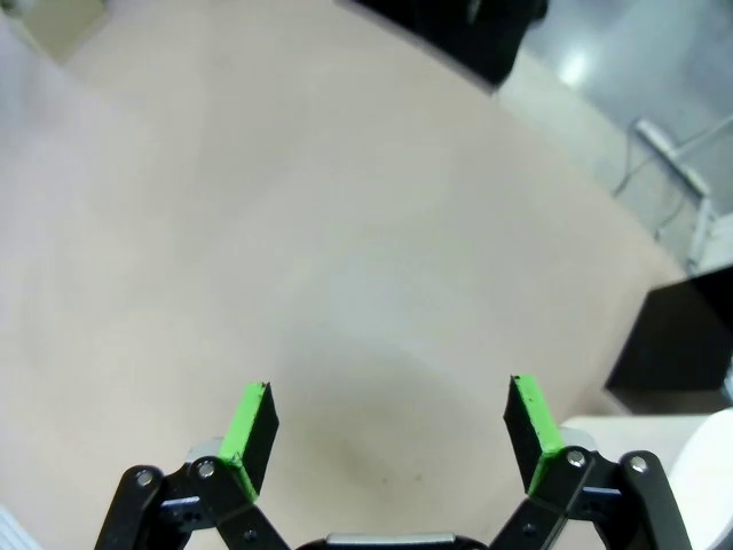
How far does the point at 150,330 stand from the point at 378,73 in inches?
11.48

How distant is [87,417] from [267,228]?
0.216 metres

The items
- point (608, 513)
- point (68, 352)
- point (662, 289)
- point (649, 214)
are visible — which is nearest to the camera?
point (608, 513)

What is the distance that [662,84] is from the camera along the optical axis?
1.567 meters

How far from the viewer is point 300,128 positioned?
32.6cm

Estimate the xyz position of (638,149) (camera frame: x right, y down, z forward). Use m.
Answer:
(1.123, -0.564, 1.400)

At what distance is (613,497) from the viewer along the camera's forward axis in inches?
3.10

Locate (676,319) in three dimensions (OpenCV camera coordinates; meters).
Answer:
(0.249, 0.027, 0.270)

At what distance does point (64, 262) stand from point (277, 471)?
247mm

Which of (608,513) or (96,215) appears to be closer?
(608,513)

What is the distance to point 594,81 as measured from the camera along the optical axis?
1.493 meters

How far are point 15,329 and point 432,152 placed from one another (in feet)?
1.318

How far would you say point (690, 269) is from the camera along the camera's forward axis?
1.324 m

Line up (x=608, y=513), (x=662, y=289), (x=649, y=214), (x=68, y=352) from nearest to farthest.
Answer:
(x=608, y=513) → (x=68, y=352) → (x=662, y=289) → (x=649, y=214)

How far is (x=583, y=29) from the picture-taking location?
1.554 metres

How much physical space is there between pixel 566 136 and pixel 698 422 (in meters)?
1.521

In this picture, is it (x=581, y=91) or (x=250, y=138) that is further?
(x=581, y=91)

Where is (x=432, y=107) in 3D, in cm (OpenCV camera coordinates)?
(5.8, -15.8, 34.2)

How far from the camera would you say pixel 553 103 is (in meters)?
1.430

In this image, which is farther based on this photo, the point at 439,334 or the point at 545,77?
the point at 545,77

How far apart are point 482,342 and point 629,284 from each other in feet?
0.531

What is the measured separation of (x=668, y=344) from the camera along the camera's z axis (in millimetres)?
264

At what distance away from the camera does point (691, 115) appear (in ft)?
5.107
